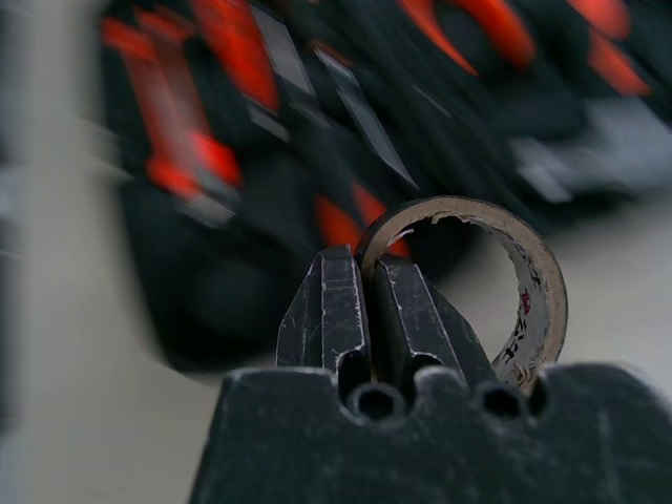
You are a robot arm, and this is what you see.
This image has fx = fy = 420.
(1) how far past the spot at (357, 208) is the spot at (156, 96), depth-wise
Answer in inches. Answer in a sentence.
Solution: Relative to the camera, the spot at (156, 96) is deeper than the spot at (357, 208) by 1.4 inches.
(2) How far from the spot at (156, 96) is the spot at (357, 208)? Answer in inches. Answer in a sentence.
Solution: Taking depth into account, the spot at (357, 208) and the spot at (156, 96) are 4.7 inches apart.
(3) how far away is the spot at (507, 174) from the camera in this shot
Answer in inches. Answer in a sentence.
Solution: From the lens, the spot at (507, 174) is about 6.5 inches away.
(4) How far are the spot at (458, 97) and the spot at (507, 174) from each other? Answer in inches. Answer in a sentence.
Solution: The distance separating the spot at (458, 97) and the spot at (507, 174) is roughly 1.6 inches.
